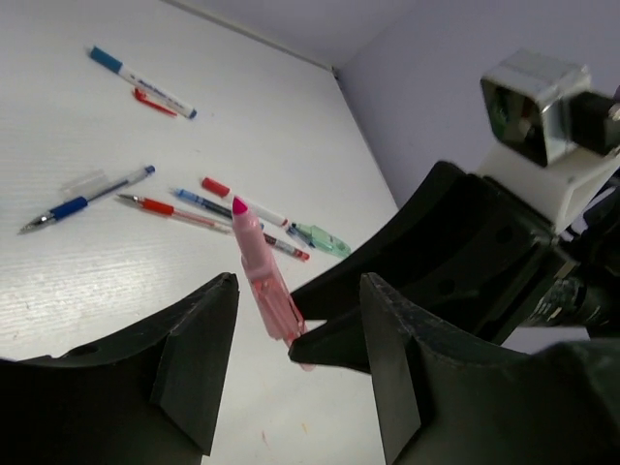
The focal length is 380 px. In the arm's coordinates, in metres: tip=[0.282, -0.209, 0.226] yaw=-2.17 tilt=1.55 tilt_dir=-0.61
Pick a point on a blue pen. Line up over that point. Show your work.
Blue pen: at (78, 203)
Spot straight below the gripper: (100, 392)
Gap right in the image ≈ -0.067 m
Gap up in the image ≈ 0.135 m
Image right, in the arm's axes = (cos(yaw), sin(yaw)) = (cos(-2.17), sin(-2.17)) = (-0.564, -0.826)
Image up, in the arm's axes = (-sin(yaw), cos(yaw)) = (0.826, -0.564)
Move = gap right × image right + gap up × image up = -0.067 × (-0.564, -0.826) + 0.135 × (0.826, -0.564) = (0.149, -0.021) m
Goal = tip + move = (0.282, -0.209) + (0.149, -0.021) = (0.431, -0.230) m
Distance to move = √(0.149² + (-0.021)²) = 0.150 m
Lined up before the move (within 0.02 m)? 0.150 ≥ 0.02, so no
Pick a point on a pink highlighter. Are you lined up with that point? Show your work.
Pink highlighter: at (283, 320)
Spot straight below the gripper: (100, 392)
Gap right in the image ≈ 0.015 m
Gap up in the image ≈ -0.003 m
Image right, in the arm's axes = (cos(yaw), sin(yaw)) = (cos(-2.17), sin(-2.17)) = (-0.564, -0.826)
Image up, in the arm's axes = (-sin(yaw), cos(yaw)) = (0.826, -0.564)
Move = gap right × image right + gap up × image up = 0.015 × (-0.564, -0.826) + (-0.003) × (0.826, -0.564) = (-0.011, -0.011) m
Goal = tip + move = (0.282, -0.209) + (-0.011, -0.011) = (0.271, -0.220) m
Distance to move = √((-0.011)² + (-0.011)²) = 0.016 m
Lined up (within 0.02 m)? 0.016 < 0.02, so yes
